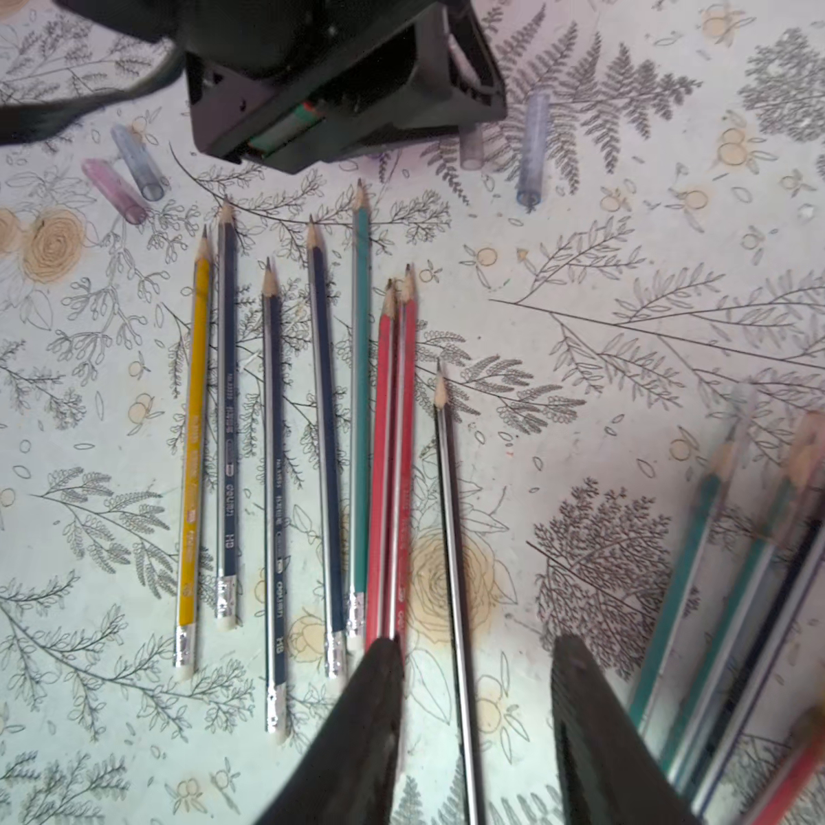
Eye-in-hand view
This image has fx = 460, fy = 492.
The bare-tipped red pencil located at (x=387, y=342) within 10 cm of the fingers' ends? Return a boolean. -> False
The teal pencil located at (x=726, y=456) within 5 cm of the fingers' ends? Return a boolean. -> False
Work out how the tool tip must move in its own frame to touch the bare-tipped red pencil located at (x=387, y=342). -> Left: 3.7 cm, up: 2.4 cm, forward: 12.1 cm
